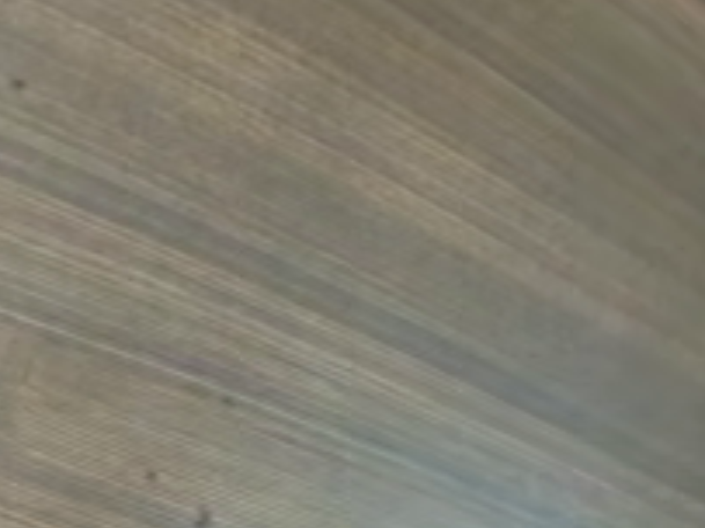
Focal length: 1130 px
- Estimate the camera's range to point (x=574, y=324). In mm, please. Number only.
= 517
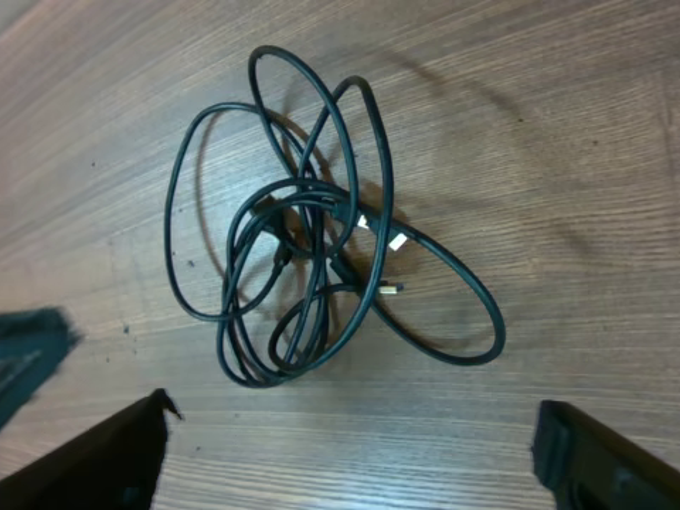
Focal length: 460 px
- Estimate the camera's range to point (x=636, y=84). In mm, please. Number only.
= 237
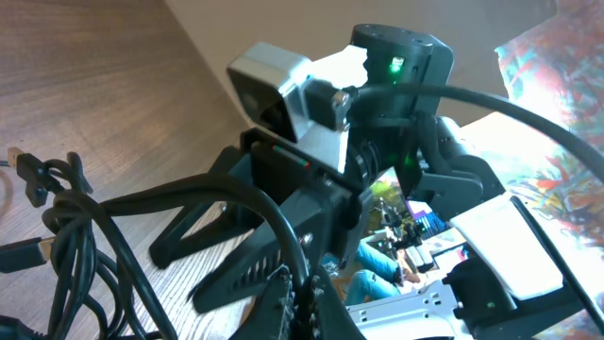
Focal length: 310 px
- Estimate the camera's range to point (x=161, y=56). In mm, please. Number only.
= 658
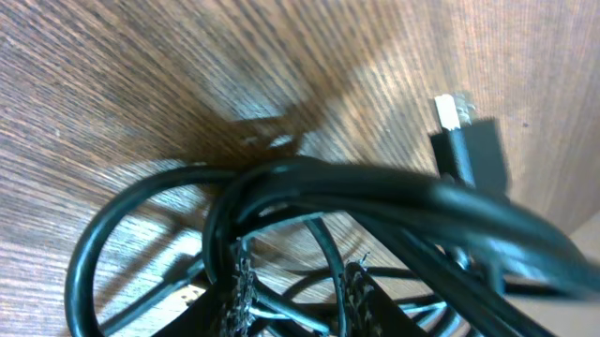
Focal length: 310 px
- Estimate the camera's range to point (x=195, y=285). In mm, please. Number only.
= 127
